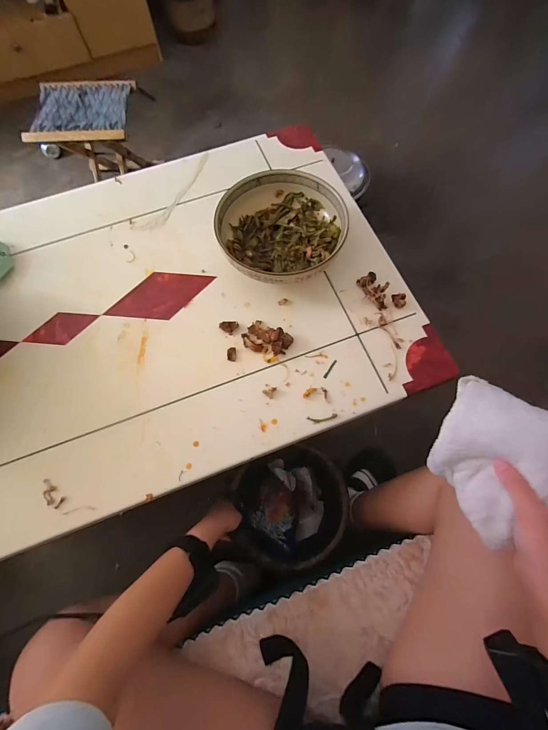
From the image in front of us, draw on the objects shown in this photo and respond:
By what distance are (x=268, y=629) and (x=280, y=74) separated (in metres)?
2.01

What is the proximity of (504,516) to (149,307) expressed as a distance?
1.861 ft

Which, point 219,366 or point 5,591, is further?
point 5,591

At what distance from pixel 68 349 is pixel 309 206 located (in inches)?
19.59

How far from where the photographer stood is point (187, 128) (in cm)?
126.1

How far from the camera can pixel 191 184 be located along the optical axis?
0.65 m

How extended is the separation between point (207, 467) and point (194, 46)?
1864mm

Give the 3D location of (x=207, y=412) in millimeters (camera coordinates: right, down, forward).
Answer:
(-105, 76, 493)

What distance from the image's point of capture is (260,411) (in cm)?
48.9

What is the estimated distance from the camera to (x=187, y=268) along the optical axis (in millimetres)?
577

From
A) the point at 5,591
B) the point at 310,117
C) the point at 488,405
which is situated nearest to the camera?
the point at 488,405

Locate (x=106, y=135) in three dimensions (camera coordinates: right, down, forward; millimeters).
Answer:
(-489, -668, 908)

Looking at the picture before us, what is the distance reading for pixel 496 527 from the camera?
31.5cm

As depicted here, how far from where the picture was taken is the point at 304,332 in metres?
0.53

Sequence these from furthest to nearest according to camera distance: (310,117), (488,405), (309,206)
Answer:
(310,117), (309,206), (488,405)

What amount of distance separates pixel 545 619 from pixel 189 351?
1.706ft

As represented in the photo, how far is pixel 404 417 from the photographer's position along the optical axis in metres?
0.85

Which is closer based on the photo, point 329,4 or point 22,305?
point 22,305

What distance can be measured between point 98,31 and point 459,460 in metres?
1.88

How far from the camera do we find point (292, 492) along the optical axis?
0.76 m

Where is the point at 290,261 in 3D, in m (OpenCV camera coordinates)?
(0.029, -0.183, 0.550)

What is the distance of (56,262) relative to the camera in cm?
58.2

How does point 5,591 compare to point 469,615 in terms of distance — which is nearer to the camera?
point 469,615
